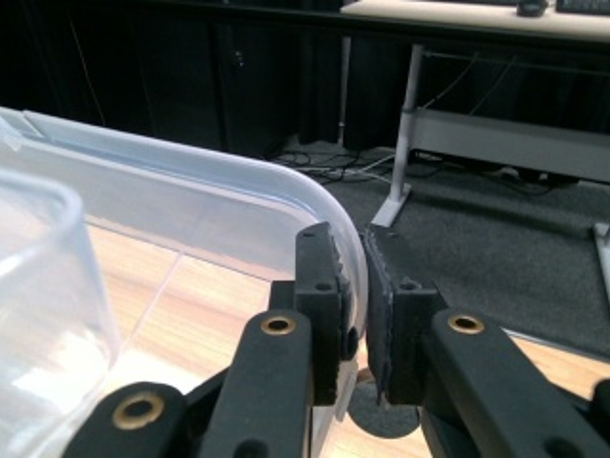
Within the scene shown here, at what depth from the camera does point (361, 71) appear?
1752 mm

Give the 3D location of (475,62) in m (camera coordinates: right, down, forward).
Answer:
(0.621, -0.606, 1.485)

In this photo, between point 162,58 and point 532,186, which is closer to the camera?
point 162,58

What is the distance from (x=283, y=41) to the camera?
1698 mm

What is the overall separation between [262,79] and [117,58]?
0.53m

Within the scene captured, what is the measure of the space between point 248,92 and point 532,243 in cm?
114.8

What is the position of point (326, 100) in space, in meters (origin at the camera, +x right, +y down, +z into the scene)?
(0.103, -0.599, 1.926)

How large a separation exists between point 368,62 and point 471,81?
0.43 m

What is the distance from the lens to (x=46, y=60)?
1.15 meters

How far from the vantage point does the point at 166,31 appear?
1297mm

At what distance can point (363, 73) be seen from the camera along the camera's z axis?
1752 mm

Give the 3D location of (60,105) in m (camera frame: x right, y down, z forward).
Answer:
(-0.721, -0.362, 1.225)

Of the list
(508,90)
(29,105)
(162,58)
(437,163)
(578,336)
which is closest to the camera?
(578,336)

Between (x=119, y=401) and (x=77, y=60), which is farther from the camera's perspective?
(x=77, y=60)

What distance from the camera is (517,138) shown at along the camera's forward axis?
1328mm

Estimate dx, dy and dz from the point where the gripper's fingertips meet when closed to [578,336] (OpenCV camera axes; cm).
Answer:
(72.3, 28.0, 97.3)

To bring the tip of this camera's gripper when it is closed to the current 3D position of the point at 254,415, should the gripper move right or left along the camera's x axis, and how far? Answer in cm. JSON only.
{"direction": "left", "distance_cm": 1.8}

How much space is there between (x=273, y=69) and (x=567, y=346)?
4.616ft

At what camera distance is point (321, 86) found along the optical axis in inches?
74.75

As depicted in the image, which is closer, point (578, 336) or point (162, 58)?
point (578, 336)

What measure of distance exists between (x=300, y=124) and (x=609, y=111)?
126.1 cm

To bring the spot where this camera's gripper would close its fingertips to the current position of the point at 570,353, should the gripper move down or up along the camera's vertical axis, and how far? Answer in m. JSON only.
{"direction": "down", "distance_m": 0.077}

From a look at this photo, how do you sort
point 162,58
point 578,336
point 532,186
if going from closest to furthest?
point 578,336 → point 162,58 → point 532,186

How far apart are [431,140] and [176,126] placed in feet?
2.99

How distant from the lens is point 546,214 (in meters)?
1.54

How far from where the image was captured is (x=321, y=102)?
194.0 cm

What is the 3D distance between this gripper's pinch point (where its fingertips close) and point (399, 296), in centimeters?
3.6
